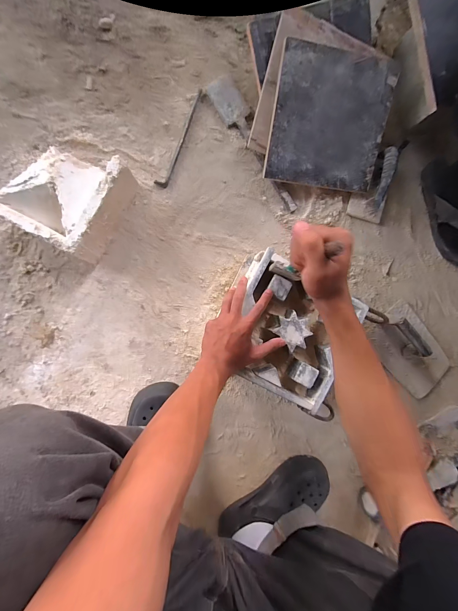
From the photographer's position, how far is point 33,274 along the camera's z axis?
547 millimetres

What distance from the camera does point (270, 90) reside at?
52.3 cm

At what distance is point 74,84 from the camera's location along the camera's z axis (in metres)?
0.559

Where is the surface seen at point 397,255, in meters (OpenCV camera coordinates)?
(0.418, -0.123, 0.639)

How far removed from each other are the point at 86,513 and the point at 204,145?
2.103ft

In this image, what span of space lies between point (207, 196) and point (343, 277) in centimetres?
40.0

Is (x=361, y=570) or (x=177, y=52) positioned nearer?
(x=361, y=570)

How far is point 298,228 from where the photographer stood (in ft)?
0.902

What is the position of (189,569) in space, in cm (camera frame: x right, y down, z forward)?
(-5.3, 35.5, 34.7)

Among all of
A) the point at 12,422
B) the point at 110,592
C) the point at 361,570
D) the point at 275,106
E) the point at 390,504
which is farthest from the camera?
the point at 275,106

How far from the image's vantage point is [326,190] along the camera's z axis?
1.986ft

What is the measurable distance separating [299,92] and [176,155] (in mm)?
280

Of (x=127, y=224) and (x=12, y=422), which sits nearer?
(x=12, y=422)

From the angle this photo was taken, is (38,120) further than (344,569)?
Yes

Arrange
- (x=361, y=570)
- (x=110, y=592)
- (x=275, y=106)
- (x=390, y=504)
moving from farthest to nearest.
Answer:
(x=275, y=106), (x=361, y=570), (x=390, y=504), (x=110, y=592)

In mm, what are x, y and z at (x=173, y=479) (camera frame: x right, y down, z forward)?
(-43, 135, 199)

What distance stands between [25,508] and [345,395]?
1.080ft

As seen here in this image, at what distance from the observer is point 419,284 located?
0.646 metres

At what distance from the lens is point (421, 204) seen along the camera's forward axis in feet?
2.096

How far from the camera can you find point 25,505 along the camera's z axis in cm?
15.0

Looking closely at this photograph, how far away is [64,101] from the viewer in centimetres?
55.7

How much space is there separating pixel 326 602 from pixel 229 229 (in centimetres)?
62.4

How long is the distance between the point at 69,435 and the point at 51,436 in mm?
17
